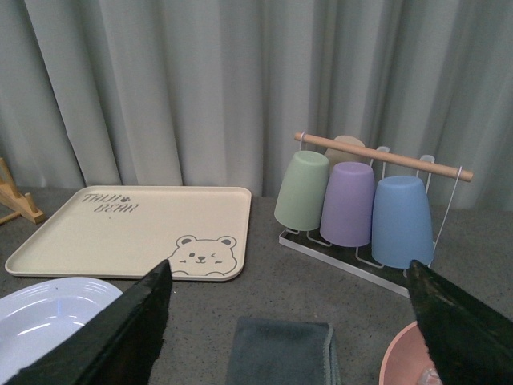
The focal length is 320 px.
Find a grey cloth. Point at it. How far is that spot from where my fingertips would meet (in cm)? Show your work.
Where the fingertips would meet: at (281, 268), depth ≈ 10.0 cm
Grey cloth: at (281, 353), depth ≈ 36.3 cm
Ahead = object depth - fingertip depth = 36.3 - 10.0 = 26.3 cm
Right of the fingertips ≈ 2.1 cm
Down from the fingertips ≈ 15.7 cm
Straight-line distance = √(ahead² + right² + down²) = √(26.3² + 2.1² + 15.7²) = 30.7 cm
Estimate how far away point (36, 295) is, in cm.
41.5
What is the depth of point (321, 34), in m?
0.54
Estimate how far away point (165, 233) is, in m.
0.57
